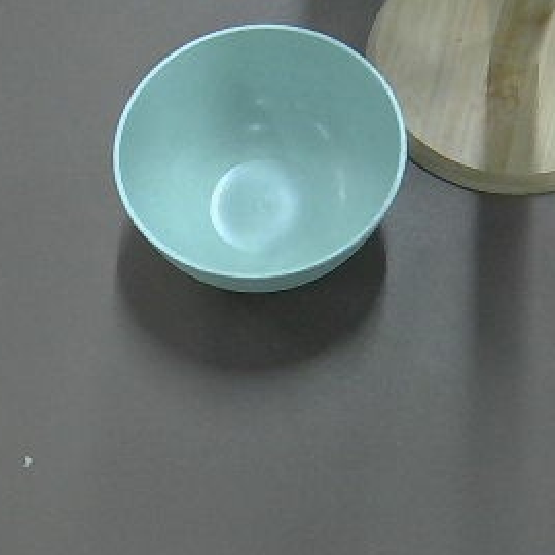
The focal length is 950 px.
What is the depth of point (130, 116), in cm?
44.7
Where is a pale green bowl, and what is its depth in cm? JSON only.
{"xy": [262, 138], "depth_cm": 48.4}
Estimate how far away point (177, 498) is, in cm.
45.1
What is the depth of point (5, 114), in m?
0.523
